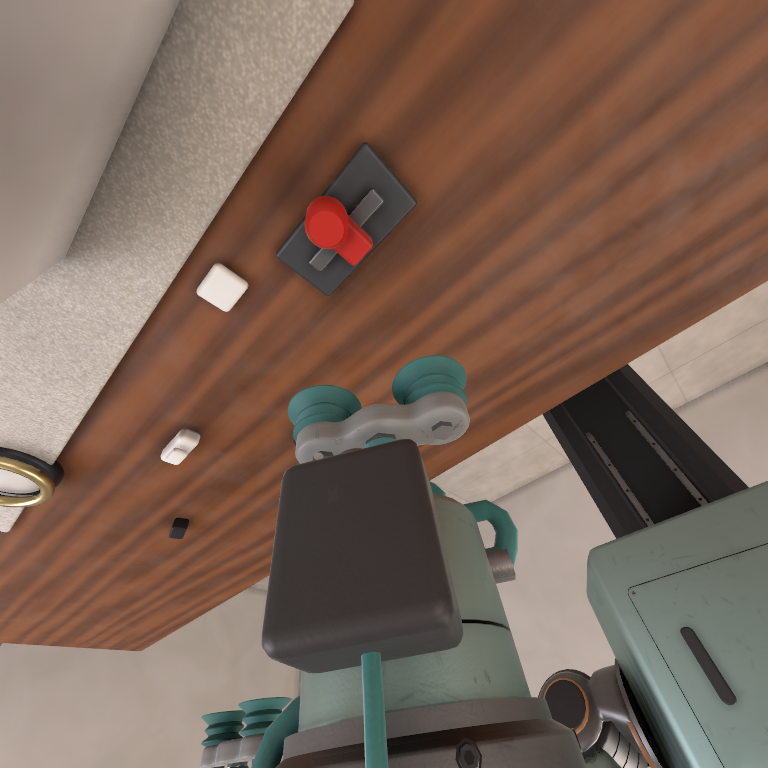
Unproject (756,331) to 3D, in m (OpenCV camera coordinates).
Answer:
(1.493, -0.210, 1.393)

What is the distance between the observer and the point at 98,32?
0.131 m

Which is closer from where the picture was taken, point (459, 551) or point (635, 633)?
point (459, 551)

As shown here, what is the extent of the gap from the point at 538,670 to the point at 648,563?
1.566 meters

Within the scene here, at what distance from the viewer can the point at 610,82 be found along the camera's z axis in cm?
21.6

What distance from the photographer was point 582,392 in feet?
2.785

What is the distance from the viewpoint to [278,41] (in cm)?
18.3

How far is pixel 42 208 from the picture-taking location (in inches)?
6.86

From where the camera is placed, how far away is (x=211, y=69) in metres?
0.188

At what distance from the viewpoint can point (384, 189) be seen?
236mm

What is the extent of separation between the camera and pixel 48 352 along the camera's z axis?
0.959 ft

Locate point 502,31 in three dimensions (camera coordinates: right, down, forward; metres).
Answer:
(0.067, -0.198, 0.195)

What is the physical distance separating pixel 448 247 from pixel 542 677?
6.602ft

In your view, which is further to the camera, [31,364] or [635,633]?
[635,633]

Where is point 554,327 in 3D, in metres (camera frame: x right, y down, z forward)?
(0.167, -0.055, 0.340)

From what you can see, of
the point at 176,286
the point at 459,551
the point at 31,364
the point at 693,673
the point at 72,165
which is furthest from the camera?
the point at 693,673

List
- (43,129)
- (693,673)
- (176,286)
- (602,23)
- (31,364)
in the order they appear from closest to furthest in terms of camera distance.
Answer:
(43,129) < (602,23) < (176,286) < (31,364) < (693,673)

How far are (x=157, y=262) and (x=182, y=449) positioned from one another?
8.21 inches

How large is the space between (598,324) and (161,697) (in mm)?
2854

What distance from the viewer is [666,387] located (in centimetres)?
156.9

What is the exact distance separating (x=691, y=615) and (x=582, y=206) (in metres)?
0.486

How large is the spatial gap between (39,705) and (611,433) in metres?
2.716

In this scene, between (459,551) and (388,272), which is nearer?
(459,551)
